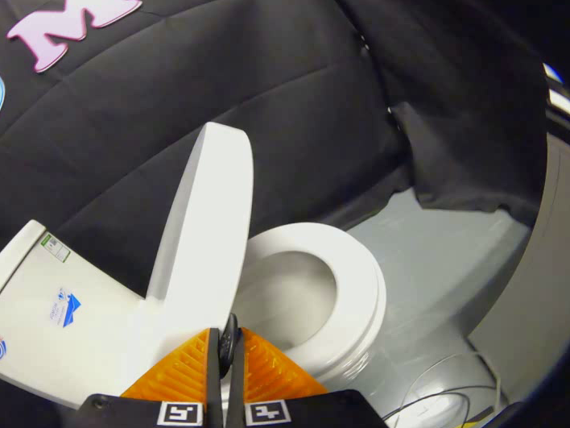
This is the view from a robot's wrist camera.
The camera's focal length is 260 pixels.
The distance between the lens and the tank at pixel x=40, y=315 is 238 mm.
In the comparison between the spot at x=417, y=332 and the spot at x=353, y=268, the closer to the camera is the spot at x=353, y=268.
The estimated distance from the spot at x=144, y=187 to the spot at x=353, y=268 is 642 mm.
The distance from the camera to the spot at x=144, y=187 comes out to 695 mm.
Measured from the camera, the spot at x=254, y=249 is 487 mm away.
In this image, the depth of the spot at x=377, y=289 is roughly 337 mm.
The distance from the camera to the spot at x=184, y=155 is 708 mm.
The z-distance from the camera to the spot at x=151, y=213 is 745 mm.
